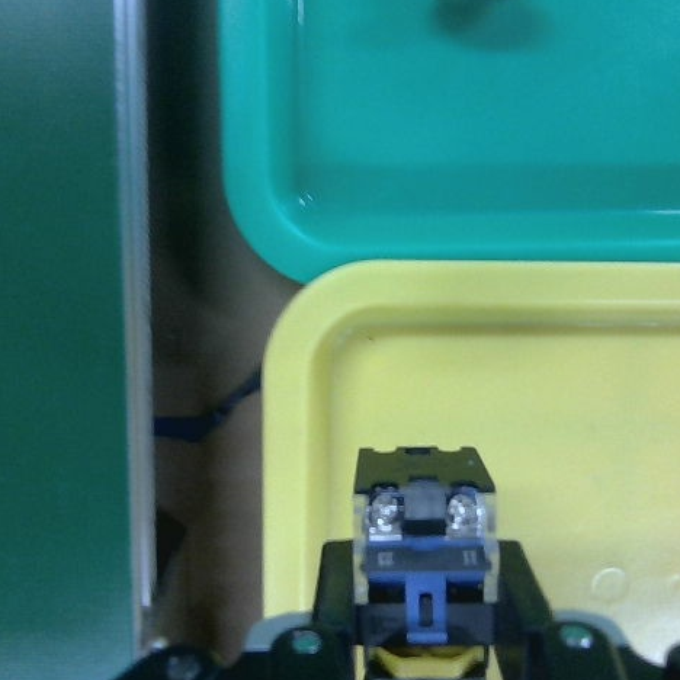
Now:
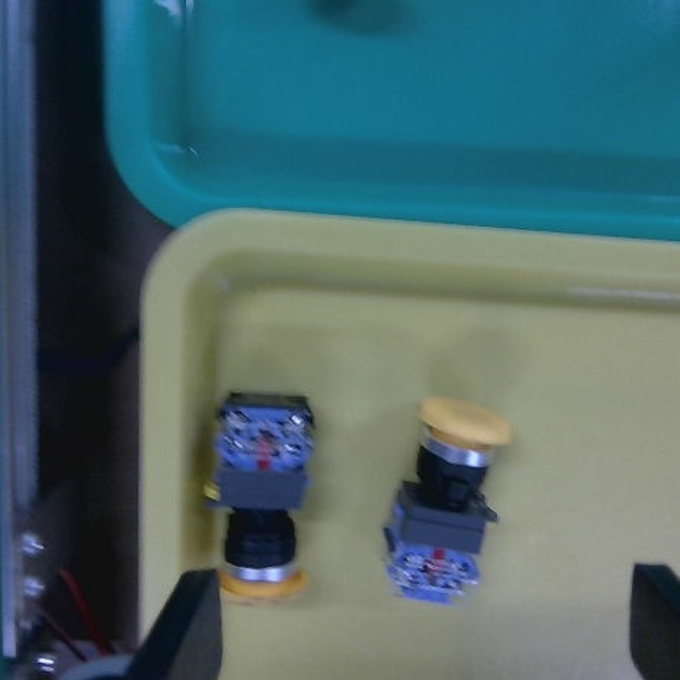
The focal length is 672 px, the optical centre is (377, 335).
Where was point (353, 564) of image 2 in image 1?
hidden
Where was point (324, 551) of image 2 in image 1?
hidden
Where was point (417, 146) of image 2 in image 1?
[549, 175]
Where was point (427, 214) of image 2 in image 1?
[574, 258]
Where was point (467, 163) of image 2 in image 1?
[602, 192]
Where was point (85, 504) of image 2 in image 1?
[192, 573]
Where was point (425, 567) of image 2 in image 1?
hidden
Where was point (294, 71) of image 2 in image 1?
[414, 97]
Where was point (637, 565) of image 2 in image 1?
on the gripper
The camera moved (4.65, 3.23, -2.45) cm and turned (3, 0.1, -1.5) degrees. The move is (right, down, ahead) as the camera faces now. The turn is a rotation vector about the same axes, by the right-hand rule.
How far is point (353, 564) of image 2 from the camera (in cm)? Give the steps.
In image 1: hidden, so can't triangulate
Depth ≈ 28.8 cm
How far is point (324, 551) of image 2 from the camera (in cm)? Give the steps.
In image 1: hidden, so can't triangulate
Depth ≈ 28.6 cm
